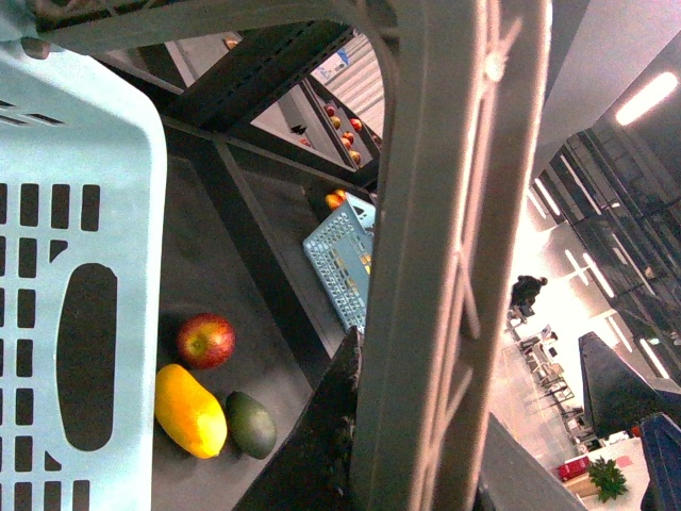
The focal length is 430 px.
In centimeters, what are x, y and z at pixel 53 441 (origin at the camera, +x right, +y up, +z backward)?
(-15.2, -9.6, -22.3)

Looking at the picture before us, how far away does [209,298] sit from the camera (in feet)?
2.20

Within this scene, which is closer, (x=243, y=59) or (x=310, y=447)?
(x=310, y=447)

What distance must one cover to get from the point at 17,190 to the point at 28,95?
82mm

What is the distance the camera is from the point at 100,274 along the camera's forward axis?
0.22 metres

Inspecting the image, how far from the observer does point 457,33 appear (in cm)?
5.2

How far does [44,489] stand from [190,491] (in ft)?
0.95

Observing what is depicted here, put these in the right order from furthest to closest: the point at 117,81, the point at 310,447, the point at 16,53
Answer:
the point at 117,81 → the point at 16,53 → the point at 310,447

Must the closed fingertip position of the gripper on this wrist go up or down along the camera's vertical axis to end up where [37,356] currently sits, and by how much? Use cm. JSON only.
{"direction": "down", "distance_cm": 2.9}

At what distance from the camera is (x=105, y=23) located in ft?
0.33

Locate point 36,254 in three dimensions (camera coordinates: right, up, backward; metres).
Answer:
(-0.160, 0.003, -0.221)

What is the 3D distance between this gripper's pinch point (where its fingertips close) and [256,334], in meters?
0.65

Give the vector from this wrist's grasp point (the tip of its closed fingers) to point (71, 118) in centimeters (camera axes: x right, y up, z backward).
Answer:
(-12.8, 8.4, -8.4)

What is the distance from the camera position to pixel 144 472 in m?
0.24

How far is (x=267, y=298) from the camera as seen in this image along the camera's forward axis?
0.79m

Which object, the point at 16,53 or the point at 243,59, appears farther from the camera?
the point at 243,59

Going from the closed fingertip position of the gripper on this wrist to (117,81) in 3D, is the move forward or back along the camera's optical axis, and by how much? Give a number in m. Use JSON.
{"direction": "forward", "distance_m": 0.085}

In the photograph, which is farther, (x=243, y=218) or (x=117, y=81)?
(x=243, y=218)

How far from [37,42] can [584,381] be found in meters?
0.32

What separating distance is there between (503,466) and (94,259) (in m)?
0.22

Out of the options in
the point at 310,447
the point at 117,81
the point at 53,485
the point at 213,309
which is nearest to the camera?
the point at 310,447

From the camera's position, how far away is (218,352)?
563 millimetres

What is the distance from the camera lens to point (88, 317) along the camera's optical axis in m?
0.22

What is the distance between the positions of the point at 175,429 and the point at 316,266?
62.2 cm

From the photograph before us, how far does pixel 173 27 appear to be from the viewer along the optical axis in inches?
3.60

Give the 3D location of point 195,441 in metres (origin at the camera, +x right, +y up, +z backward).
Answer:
(-0.167, -0.207, -0.485)

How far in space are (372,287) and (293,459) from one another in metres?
0.03
